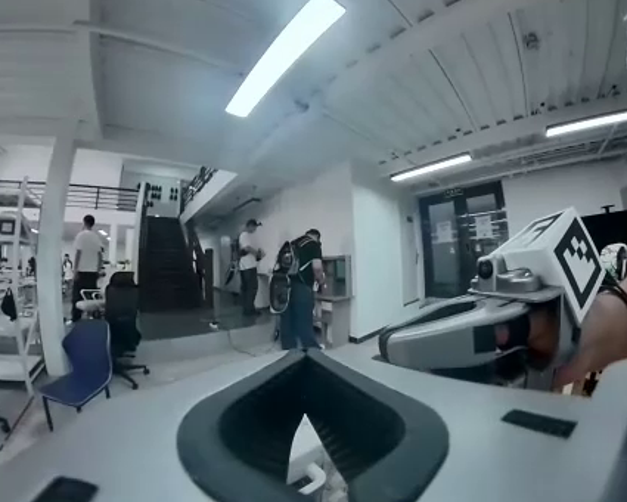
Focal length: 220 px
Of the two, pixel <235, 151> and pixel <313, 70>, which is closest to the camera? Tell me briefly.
That would be pixel <313, 70>.
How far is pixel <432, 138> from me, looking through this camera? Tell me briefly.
I'd estimate 2.79 m.
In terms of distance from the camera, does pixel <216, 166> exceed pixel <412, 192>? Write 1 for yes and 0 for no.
0
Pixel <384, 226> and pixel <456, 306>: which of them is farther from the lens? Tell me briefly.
Pixel <384, 226> is the more distant one.
